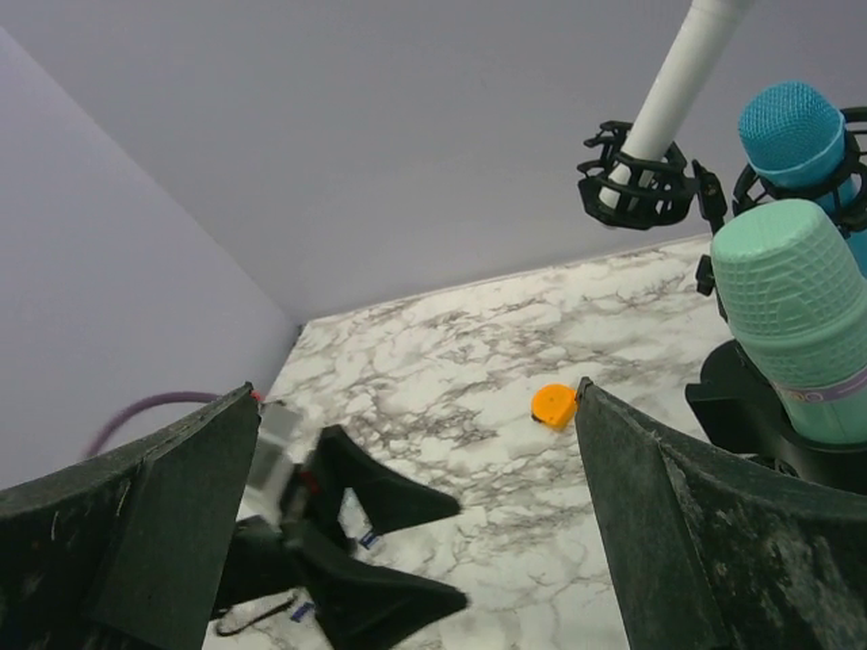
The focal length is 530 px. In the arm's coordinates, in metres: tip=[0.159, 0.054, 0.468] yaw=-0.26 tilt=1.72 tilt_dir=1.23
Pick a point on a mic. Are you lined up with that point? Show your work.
Mic: at (790, 127)
Where the gripper would land if lowered vertically: below the picture
Gap right in the picture ≈ 0.182 m
Gap up in the picture ≈ 0.190 m
Picture right, in the arm's axes = (cos(yaw), sin(yaw)) = (cos(-0.26), sin(-0.26)) = (0.966, -0.257)
Picture up, in the arm's axes = (-sin(yaw), cos(yaw)) = (0.257, 0.966)
Move = gap right × picture right + gap up × picture up = 0.182 × (0.966, -0.257) + 0.190 × (0.257, 0.966) = (0.225, 0.137) m
Goal = tip + move = (0.159, 0.054) + (0.225, 0.137) = (0.384, 0.191) m
Length of the move = √(0.225² + 0.137²) = 0.263 m
Lined up (within 0.02 m)? 0.263 ≥ 0.02, so no
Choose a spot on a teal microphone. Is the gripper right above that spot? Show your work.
Teal microphone: at (790, 280)
Where the gripper would land if lowered vertically: below the picture
Gap right in the picture ≈ 0.113 m
Gap up in the picture ≈ 0.041 m
Picture right, in the arm's axes = (cos(yaw), sin(yaw)) = (cos(-0.26), sin(-0.26)) = (0.966, -0.257)
Picture up, in the arm's axes = (-sin(yaw), cos(yaw)) = (0.257, 0.966)
Move = gap right × picture right + gap up × picture up = 0.113 × (0.966, -0.257) + 0.041 × (0.257, 0.966) = (0.120, 0.011) m
Goal = tip + move = (0.159, 0.054) + (0.120, 0.011) = (0.279, 0.065) m
Length of the move = √(0.120² + 0.011²) = 0.121 m
Lined up (within 0.02 m)? 0.121 ≥ 0.02, so no
